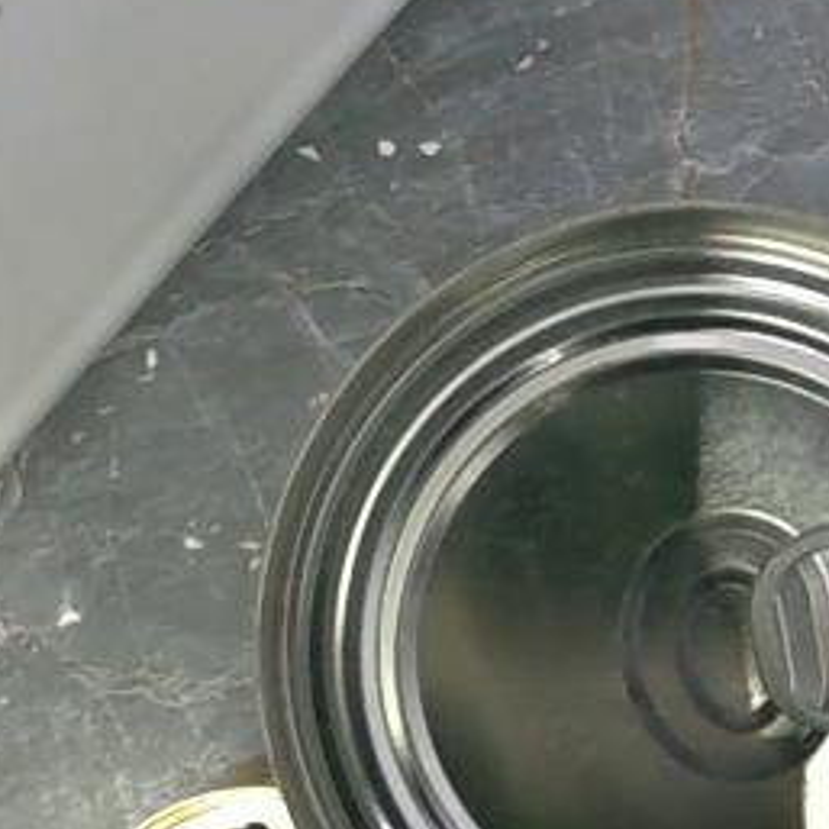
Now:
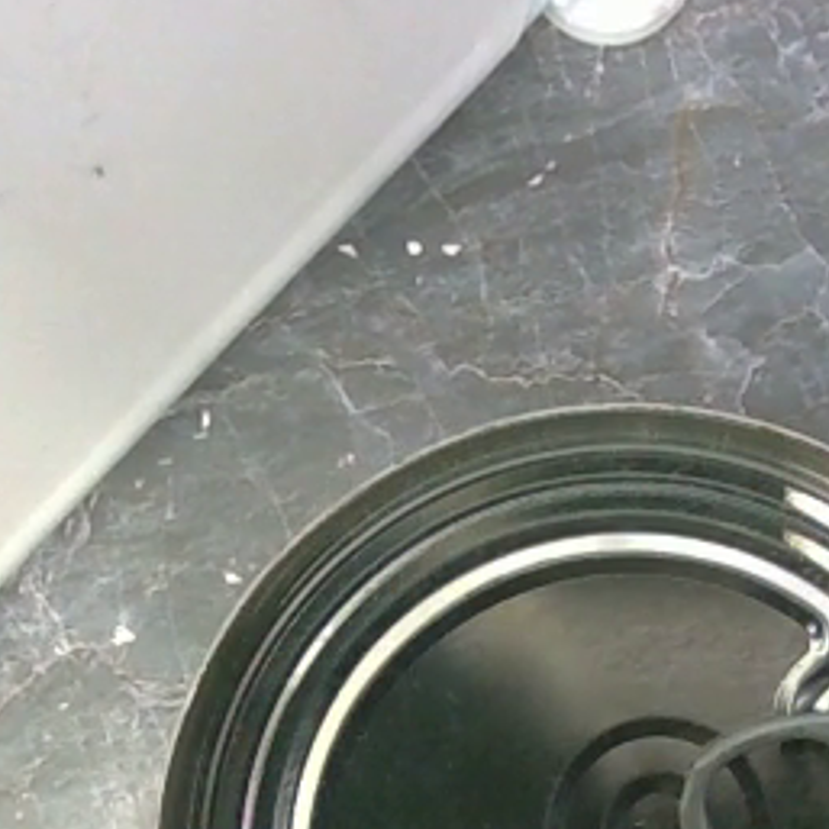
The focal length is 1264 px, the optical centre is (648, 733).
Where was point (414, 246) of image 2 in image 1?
[386, 146]
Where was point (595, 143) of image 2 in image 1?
[592, 17]
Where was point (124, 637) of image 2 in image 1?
[68, 617]
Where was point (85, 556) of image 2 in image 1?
[17, 525]
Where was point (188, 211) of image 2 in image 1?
[115, 83]
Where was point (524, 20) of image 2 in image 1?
out of view
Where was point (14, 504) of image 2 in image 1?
out of view
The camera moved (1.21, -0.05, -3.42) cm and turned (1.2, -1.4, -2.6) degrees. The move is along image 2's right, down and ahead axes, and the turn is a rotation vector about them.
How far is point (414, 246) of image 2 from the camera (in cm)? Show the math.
Match in image 1: (386, 146)
Lens distortion: small
Corrected for the turn = (386, 146) rotated by (-1.2, 1.4, 2.6) degrees = (446, 170)
Shift in y = 170 - 246 = -76 px
Pixels from centre = 170 - 733 = -563 px
Depth = (focal length * move down - pixels from centre * move ahead) / shift = (1264 * (-0.05) - (-563) * (-3.42)) / (-76) = (-63.2 - 1925.46) / (-76) = -1988.66 / (-76) = 26.2 cm
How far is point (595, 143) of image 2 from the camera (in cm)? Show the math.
Match in image 1: (592, 17)
Lens distortion: small
Corrected for the turn = (592, 17) rotated by (-1.2, 1.4, 2.6) degrees = (655, 51)
Shift in y = 51 - 143 = -92 px
Pixels from centre = 51 - 733 = -682 px
Depth = (focal length * move down - pixels from centre * move ahead) / shift = (1264 * (-0.05) - (-682) * (-3.42)) / (-92) = (-63.2 - 2332.44) / (-92) = -2395.64 / (-92) = 26.0 cm
